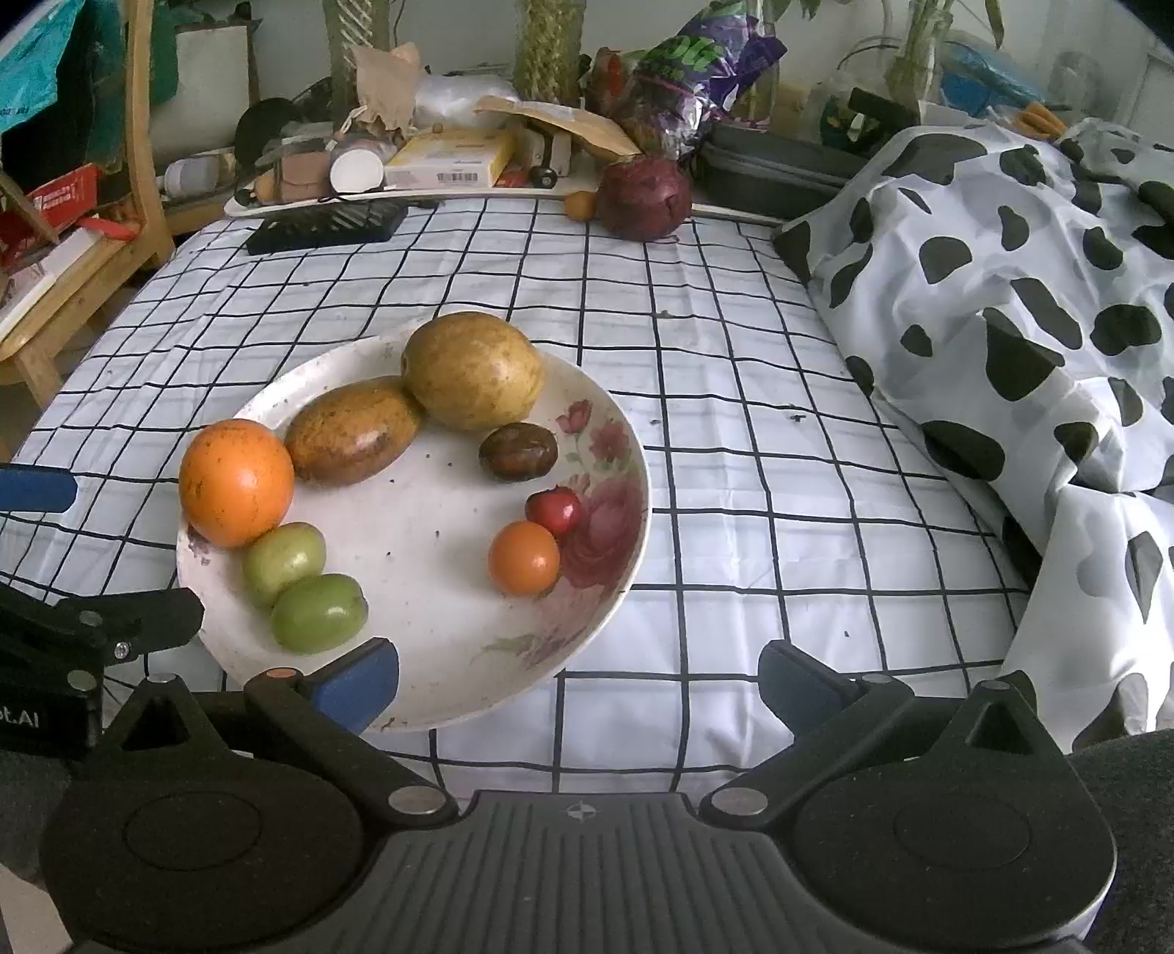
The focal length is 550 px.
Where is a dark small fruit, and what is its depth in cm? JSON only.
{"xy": [518, 452], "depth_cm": 23.2}
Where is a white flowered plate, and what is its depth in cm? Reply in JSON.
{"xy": [441, 639], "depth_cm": 20.1}
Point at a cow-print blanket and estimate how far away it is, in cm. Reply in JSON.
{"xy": [1028, 294], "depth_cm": 28.1}
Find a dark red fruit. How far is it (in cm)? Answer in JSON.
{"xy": [644, 199], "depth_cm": 37.0}
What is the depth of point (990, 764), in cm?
5.2
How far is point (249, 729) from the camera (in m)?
0.075
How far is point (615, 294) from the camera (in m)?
0.356
